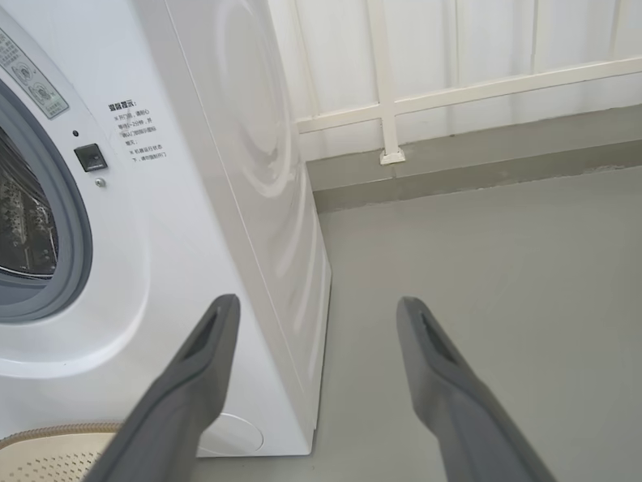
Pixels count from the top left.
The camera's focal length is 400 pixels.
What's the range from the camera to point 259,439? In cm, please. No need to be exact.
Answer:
Roughly 49 cm
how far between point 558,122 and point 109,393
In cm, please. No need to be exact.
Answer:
Roughly 125 cm
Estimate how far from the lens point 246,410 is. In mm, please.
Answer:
Roughly 460 mm
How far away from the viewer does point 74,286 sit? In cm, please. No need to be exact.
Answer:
Roughly 40 cm
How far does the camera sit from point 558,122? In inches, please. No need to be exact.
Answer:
Roughly 45 in
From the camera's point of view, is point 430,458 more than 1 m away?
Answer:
No
